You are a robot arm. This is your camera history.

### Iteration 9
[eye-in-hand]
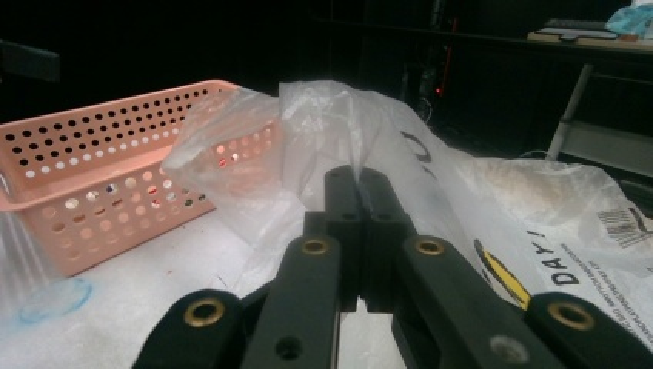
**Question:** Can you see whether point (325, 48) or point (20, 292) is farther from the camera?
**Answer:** point (325, 48)


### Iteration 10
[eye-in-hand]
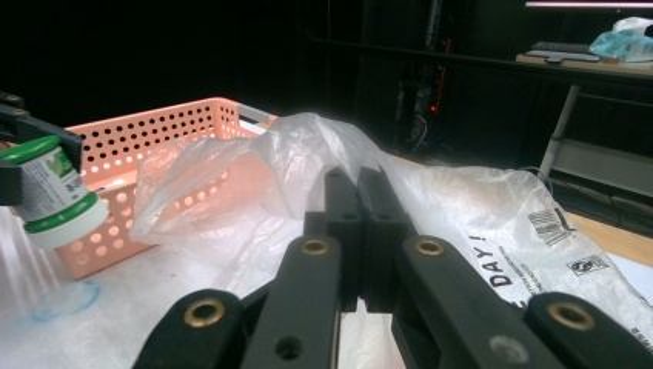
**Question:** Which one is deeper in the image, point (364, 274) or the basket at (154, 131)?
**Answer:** basket at (154, 131)

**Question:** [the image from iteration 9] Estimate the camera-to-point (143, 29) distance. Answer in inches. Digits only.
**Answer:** 39.8

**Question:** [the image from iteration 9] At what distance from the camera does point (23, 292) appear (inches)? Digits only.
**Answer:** 10.7

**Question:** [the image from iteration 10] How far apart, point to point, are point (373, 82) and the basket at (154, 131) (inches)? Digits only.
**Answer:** 51.7

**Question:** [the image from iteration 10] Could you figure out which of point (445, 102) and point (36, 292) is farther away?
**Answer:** point (445, 102)

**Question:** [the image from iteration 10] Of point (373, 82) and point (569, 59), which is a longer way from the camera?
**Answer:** point (373, 82)

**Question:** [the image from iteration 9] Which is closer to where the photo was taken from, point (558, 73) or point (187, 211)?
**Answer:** point (187, 211)

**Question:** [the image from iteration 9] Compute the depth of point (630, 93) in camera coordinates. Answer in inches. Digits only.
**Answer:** 48.8

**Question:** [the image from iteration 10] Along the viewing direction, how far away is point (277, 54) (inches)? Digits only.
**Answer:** 58.0

